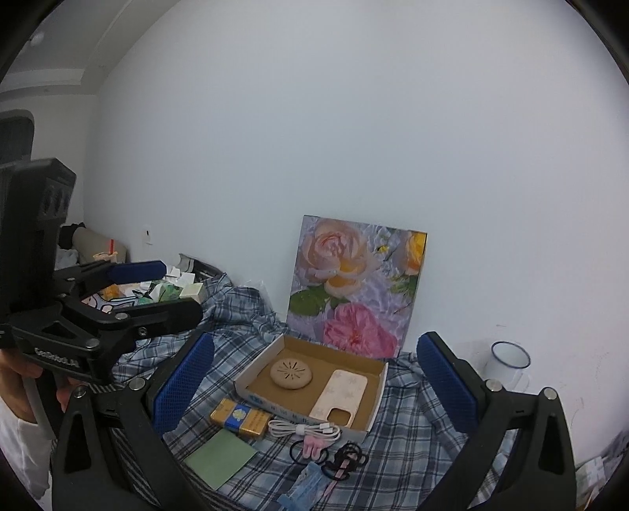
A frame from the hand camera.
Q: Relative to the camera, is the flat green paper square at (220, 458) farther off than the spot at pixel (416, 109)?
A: no
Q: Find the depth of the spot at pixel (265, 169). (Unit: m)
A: about 0.618 m
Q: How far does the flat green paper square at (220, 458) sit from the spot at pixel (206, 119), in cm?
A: about 92.6 cm
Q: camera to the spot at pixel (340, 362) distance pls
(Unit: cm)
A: about 46.8 cm
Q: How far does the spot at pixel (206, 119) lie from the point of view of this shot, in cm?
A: about 68.1 cm
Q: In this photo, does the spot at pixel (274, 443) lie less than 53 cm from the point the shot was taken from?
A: yes
